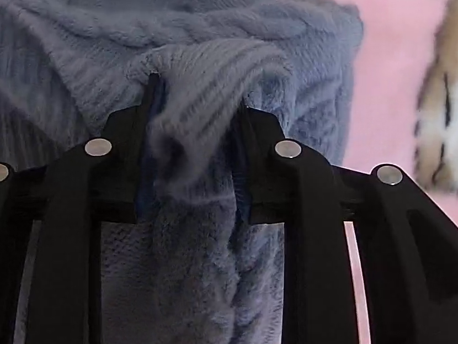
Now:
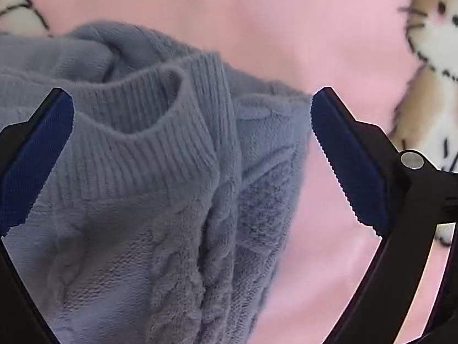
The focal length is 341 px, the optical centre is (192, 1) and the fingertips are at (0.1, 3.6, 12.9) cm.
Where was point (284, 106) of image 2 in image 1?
[324, 18]
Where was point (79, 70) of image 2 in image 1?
out of view
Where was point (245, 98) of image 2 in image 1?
[267, 5]
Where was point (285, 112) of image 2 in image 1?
[328, 27]
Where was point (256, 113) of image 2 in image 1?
[286, 28]
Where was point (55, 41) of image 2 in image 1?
out of view
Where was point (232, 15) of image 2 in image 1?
out of view
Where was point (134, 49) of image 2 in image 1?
out of view
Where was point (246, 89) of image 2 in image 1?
out of view
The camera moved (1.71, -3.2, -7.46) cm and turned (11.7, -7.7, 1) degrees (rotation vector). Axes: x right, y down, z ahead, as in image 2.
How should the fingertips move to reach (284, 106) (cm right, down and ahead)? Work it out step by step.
Same point in image 1: (324, 18)
Lens distortion: small
With the camera's turn undone = (324, 18) rotated by (-11.7, 7.7, -1) degrees = (386, 90)
Disparity in x = 386 - 284 = 102 px
Pixels from centre = 386 - 192 = 194 px
Depth = (focal length × move right - pixels from centre × move ahead) / disparity = (341 × 1.71 - 194 × (-7.46)) / 102 = (583.11 - (-1447.24)) / 102 = 2030.35 / 102 = 19.9 cm
Right of the camera ≈ 5.7 cm
Down from the camera ≈ 6.5 cm
Offset = (right, down, depth) - fingertips = (5.7, 6.5, 19.9) - (0.1, 3.6, 12.9) = (5.6, 2.9, 7.0) cm
Would the fingertips close on that exact spot? no
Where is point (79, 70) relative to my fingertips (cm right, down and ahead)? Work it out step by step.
Same point in image 1: out of view, so can't triangulate
Depth ≈ 22.4 cm
Right of the camera ≈ -7.8 cm
Down from the camera ≈ 4.8 cm
Offset = (right, down, depth) - fingertips = (-7.8, 4.8, 22.4) - (0.1, 3.6, 12.9) = (-7.9, 1.2, 9.5) cm
Would the fingertips close on that exact spot? no
